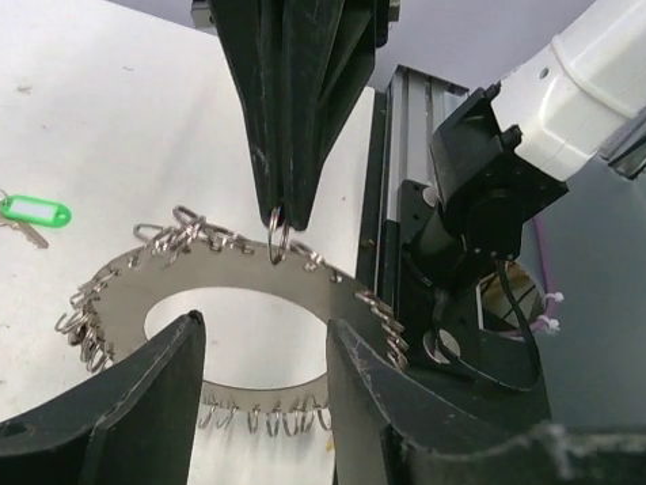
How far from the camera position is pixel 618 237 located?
586 millimetres

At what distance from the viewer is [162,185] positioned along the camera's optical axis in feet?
1.412

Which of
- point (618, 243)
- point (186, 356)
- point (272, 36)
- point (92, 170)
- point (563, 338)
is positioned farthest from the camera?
point (618, 243)

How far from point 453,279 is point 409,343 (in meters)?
0.065

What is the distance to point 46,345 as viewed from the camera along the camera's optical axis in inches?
12.44

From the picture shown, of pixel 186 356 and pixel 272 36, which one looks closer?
pixel 186 356

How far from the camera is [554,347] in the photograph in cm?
45.3

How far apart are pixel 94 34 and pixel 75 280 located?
0.303m

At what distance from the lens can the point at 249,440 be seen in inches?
12.61

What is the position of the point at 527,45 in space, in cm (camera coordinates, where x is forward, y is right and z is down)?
(63.0, 23.0, -22.2)

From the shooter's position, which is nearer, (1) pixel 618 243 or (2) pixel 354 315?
(2) pixel 354 315

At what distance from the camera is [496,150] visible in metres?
0.335

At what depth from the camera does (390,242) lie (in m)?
0.461

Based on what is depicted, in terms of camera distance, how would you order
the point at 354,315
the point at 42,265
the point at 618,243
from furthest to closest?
the point at 618,243, the point at 42,265, the point at 354,315

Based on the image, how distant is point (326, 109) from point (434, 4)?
486 millimetres

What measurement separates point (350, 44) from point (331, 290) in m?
0.085

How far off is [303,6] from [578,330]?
1.380ft

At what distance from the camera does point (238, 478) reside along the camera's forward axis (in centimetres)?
30.4

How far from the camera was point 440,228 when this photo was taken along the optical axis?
0.407m

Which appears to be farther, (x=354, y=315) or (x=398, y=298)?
(x=398, y=298)

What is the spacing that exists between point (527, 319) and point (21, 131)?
450 mm

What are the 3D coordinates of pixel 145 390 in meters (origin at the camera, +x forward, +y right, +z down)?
(0.089, -0.031, 0.026)

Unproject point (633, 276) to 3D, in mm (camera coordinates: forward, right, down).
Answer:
(549, 306, 34)
